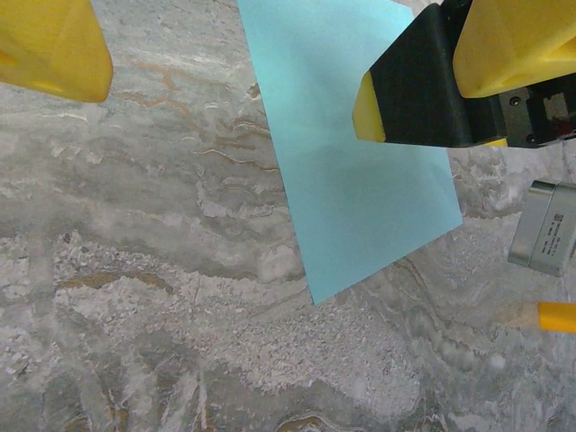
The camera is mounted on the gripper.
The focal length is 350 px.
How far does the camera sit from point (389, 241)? Approximately 0.240 m.
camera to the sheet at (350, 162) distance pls Approximately 0.224 m.
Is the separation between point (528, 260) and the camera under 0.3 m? Yes.
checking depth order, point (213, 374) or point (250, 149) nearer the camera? Point (213, 374).
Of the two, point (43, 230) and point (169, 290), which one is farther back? Point (169, 290).
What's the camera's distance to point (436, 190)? Approximately 0.292 m.
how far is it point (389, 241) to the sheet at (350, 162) Approximately 0.061 m.
